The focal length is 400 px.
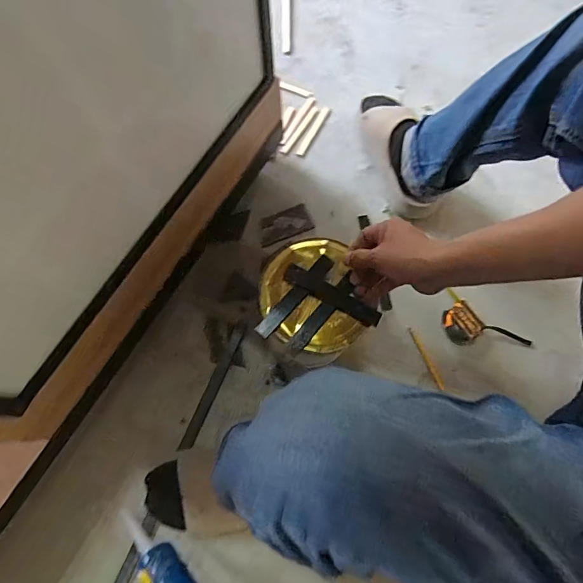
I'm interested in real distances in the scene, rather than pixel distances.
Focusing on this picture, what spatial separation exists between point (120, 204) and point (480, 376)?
2.469 ft

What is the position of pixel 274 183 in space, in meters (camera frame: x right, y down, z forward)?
(-0.036, -0.222, 0.830)

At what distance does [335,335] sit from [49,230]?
60.1 centimetres

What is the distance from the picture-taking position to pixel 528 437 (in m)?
0.290

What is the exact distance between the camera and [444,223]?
0.799 m

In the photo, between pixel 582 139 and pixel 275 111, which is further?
pixel 275 111

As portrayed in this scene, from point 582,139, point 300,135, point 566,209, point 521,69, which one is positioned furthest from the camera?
point 300,135

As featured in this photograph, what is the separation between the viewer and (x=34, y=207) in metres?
0.772

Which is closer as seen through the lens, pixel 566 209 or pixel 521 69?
pixel 566 209

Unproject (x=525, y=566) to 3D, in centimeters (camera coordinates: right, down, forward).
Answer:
(12.9, 15.1, 22.2)

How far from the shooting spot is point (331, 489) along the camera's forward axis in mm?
209

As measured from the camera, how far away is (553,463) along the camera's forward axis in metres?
0.276

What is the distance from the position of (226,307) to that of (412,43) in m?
0.751

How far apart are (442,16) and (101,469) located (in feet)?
3.971

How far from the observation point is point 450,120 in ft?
2.011

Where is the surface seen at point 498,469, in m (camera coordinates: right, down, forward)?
(0.124, 0.106, 0.242)

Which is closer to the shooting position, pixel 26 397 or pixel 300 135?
pixel 26 397

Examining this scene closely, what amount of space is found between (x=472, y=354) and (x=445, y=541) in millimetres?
577

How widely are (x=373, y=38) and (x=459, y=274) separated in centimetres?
76.1

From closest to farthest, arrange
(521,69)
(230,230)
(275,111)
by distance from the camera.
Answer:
(521,69) < (275,111) < (230,230)

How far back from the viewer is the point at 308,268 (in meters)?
0.556

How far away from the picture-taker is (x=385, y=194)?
2.651 feet

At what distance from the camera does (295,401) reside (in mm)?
241
